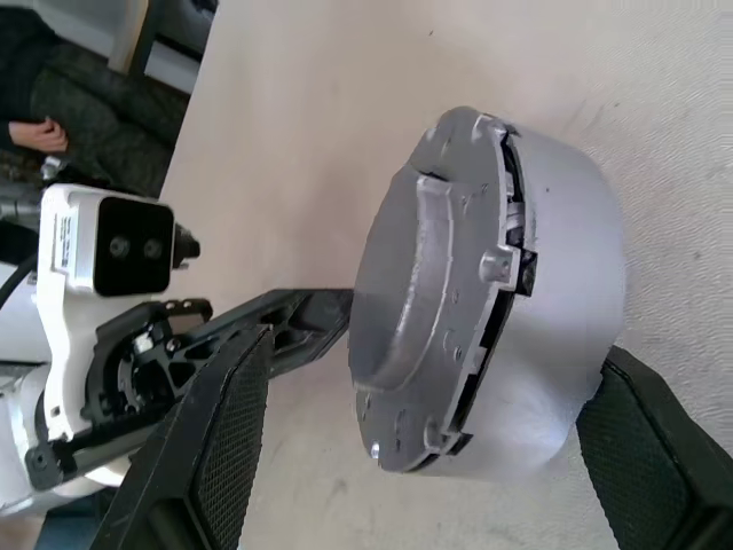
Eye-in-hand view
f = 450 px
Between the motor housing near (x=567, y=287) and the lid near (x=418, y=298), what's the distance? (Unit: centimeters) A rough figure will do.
approx 3 centimeters
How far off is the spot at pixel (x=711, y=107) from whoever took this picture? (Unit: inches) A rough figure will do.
Maybe 4 inches.
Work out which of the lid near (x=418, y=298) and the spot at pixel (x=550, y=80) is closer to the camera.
Should be the lid near (x=418, y=298).
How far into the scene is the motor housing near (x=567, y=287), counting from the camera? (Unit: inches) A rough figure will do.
Maybe 3 inches.
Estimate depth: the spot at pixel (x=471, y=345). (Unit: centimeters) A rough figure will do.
About 8 centimeters from the camera.
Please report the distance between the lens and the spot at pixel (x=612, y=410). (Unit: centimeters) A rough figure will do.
It's 8 centimeters away.
